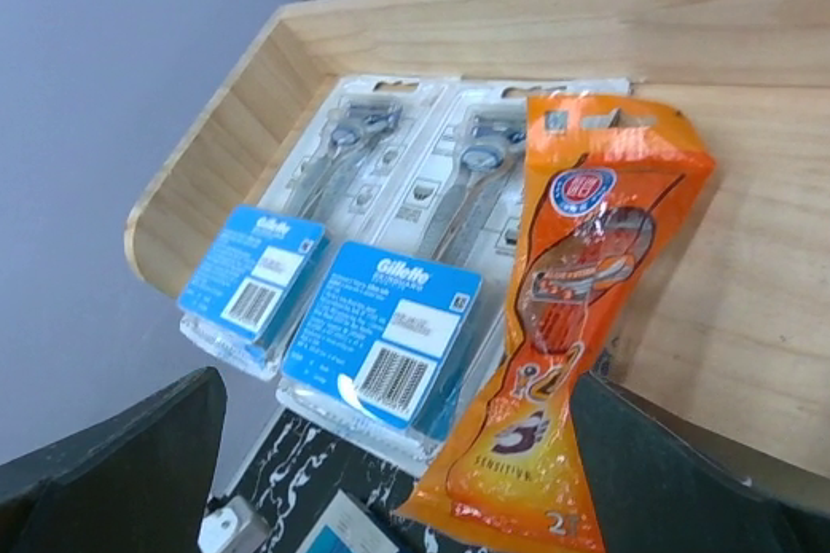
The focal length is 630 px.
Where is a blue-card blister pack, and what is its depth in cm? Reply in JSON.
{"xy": [244, 297], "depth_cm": 32.2}
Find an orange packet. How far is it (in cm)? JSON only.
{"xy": [609, 193], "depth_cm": 22.5}
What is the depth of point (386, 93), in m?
0.374
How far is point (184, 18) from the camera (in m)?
0.716
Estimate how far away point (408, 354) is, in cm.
24.8
